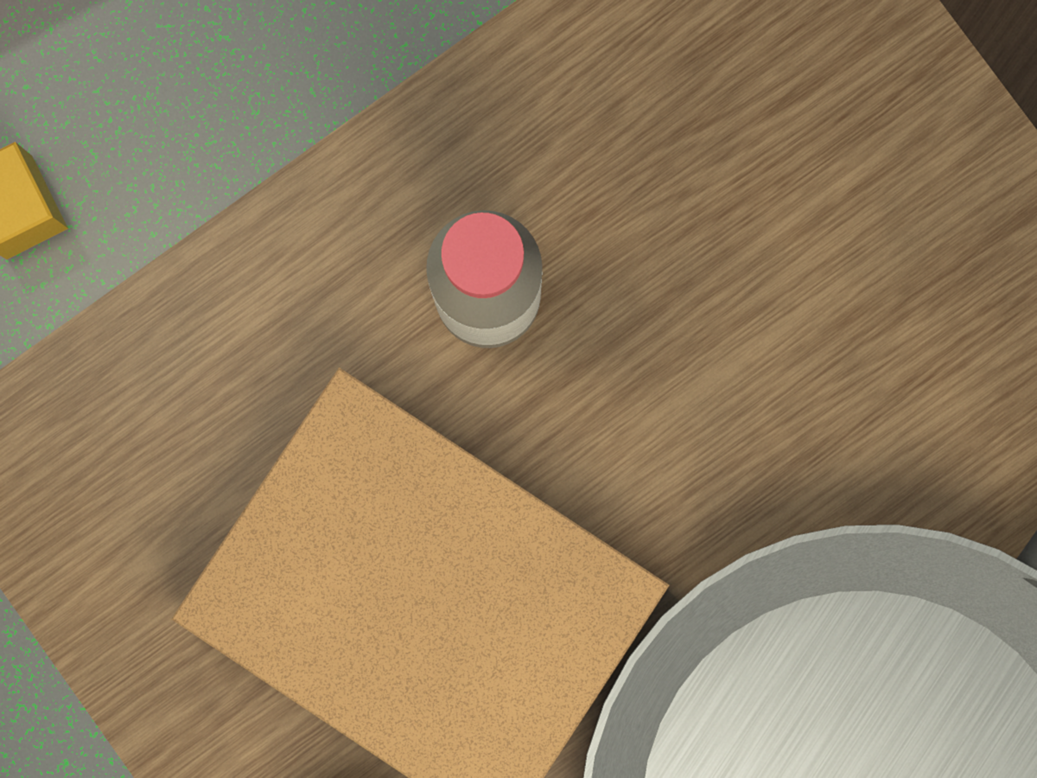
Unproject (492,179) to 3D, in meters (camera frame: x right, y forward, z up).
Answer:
(-0.011, 0.967, 0.089)

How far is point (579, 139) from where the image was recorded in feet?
3.176

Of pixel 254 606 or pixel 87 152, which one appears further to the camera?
pixel 87 152

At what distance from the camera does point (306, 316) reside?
3.158ft

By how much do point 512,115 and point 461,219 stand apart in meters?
0.150

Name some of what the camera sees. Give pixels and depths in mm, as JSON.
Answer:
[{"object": "box", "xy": [418, 596], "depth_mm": 910}]

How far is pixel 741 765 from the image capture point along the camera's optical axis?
944 millimetres

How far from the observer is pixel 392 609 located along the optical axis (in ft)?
2.985

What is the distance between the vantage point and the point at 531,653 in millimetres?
909

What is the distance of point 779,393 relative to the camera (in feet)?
3.149

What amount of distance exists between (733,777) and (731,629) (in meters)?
0.061

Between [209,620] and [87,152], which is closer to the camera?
[209,620]

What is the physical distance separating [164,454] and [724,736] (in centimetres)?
26.3

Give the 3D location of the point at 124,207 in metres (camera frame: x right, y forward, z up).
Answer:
(-0.168, 0.967, 0.077)

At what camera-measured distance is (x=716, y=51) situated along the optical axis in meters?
0.971

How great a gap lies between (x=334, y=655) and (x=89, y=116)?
0.256m

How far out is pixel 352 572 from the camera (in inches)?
35.87
